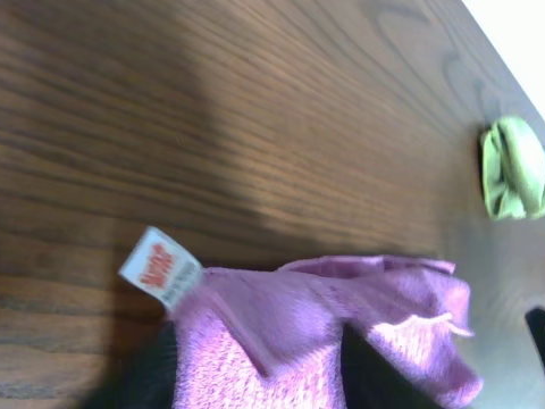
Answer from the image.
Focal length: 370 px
Left or right: in which direction does the white label @ (x=161, y=267) need to move to be horizontally centred, with the camera kept still?
1: right
2: left
1

If the fingertips moved straight toward the purple cloth @ (x=260, y=319) and could travel 3 centimeters, would they reach it?
1: No
2: Yes
1

